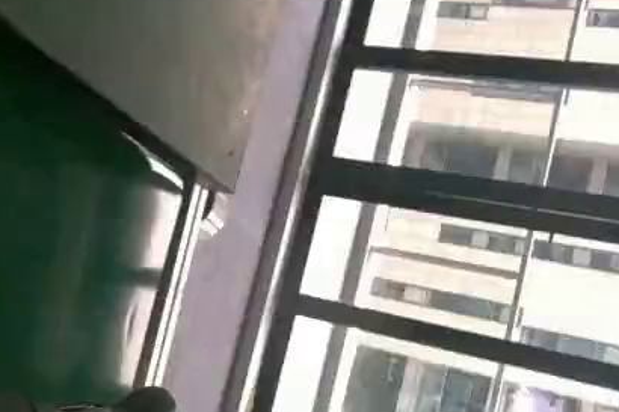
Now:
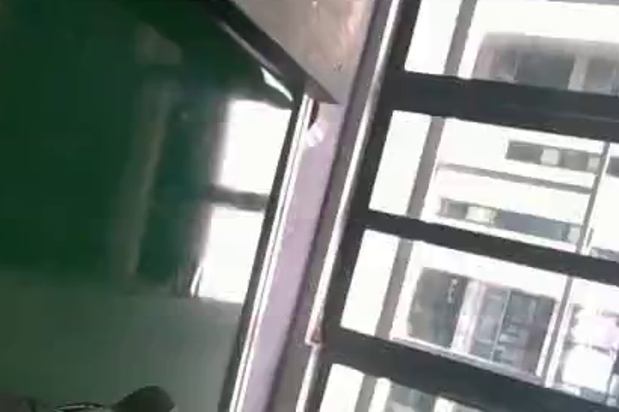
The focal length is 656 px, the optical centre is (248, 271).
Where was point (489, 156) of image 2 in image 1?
[422, 239]
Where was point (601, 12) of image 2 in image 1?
[520, 107]
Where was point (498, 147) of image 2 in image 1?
[431, 230]
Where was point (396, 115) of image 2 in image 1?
[326, 200]
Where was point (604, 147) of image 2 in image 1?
[527, 233]
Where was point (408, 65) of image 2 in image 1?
[337, 152]
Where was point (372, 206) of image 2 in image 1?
[302, 290]
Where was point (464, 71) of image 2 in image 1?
[393, 159]
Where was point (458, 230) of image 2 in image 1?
[389, 314]
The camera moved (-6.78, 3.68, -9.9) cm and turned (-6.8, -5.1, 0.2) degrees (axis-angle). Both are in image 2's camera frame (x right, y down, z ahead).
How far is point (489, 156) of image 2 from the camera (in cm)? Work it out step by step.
Match in image 1: (422, 239)
Lens distortion: small
Corrected for the turn = (422, 239) rotated by (6.8, 5.1, -0.2) degrees = (489, 157)
Disparity in y = 157 - 156 = 1 px, too small to triangulate
Estimated depth ≈ 316.6 cm
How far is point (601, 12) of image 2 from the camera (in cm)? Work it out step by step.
Match in image 1: (520, 107)
Lens distortion: small
Corrected for the turn = (520, 107) rotated by (6.8, 5.1, -0.2) degrees = (603, 11)
Disparity in x = 603 - 601 = 2 px, too small to triangulate
Estimated depth ≈ 300.8 cm
